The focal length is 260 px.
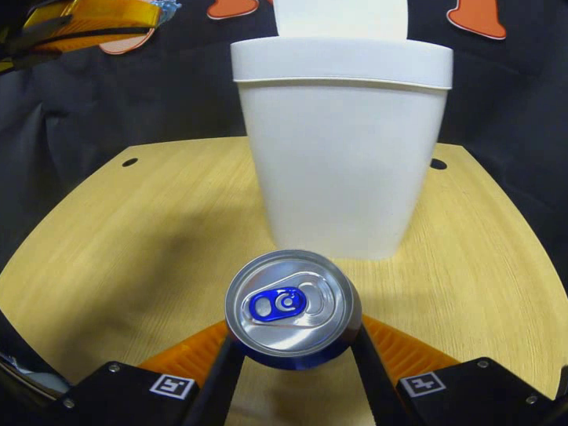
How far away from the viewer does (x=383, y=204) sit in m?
0.238

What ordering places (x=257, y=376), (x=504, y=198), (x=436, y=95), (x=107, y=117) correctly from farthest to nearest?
(x=107, y=117)
(x=504, y=198)
(x=257, y=376)
(x=436, y=95)

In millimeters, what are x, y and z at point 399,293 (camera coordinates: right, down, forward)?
(132, 106, 255)

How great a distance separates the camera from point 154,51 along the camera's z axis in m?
0.428

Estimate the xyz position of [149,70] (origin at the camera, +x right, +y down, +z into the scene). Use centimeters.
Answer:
(-35.1, -41.3, 47.8)

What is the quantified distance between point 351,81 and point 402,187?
123 millimetres

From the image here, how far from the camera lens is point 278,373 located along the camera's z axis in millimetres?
193

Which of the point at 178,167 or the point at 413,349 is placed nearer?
the point at 413,349

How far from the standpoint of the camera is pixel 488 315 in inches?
7.93

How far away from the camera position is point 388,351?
95mm

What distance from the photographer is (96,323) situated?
22.0 centimetres

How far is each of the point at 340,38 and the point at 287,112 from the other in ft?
0.272

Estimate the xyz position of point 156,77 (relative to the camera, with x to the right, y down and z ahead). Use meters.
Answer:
(-0.334, -0.395, 0.499)

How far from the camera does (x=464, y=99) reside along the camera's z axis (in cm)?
42.5

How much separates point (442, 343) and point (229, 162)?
1.687ft

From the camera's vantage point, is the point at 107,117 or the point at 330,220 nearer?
the point at 330,220

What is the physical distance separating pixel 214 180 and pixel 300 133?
0.297m

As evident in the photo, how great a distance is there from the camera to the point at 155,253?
32.0cm

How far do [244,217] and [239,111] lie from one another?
36.4 cm

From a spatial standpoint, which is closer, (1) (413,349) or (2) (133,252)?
(1) (413,349)

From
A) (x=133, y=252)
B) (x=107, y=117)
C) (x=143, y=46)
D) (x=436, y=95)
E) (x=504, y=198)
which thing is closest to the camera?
(x=436, y=95)

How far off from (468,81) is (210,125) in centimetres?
66.7

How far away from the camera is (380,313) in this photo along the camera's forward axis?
0.787 ft
